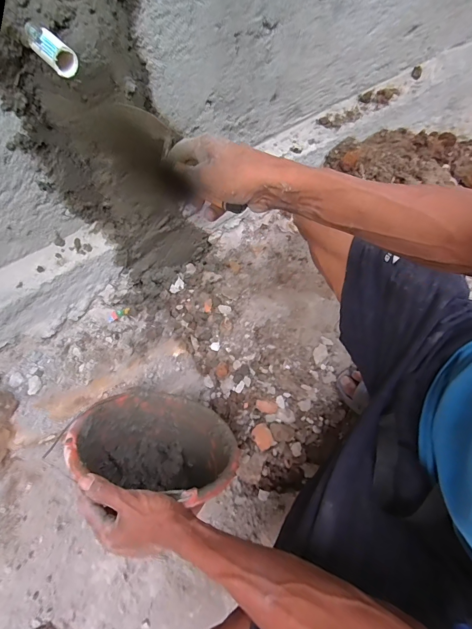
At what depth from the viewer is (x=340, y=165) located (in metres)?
0.78

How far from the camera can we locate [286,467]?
682mm

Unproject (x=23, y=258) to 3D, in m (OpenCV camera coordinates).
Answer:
(-0.372, -0.099, 0.592)

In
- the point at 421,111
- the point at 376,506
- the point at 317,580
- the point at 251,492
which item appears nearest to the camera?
the point at 317,580

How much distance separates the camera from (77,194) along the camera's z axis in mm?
557

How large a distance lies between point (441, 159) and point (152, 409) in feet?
3.17

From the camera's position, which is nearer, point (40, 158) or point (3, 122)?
point (3, 122)

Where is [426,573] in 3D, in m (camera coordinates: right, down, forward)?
(0.197, 0.267, 0.349)

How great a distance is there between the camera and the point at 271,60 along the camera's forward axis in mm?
578

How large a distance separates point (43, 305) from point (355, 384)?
25.40 inches

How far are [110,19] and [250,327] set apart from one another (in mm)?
562

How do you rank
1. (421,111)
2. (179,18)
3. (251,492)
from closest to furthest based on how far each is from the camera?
(179,18) < (251,492) < (421,111)

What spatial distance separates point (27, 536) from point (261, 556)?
1.615 feet

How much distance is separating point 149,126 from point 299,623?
20.70 inches

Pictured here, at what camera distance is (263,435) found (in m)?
0.69

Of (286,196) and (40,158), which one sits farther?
(40,158)

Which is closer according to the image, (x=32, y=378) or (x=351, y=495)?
(x=351, y=495)

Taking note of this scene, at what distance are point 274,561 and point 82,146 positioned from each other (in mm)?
573

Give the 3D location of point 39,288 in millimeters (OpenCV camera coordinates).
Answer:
(-355, -48, 611)

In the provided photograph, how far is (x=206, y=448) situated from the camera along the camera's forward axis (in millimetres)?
604

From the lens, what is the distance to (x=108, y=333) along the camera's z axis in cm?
70.8

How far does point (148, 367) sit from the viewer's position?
70.3 cm

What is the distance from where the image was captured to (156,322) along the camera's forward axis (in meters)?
0.74
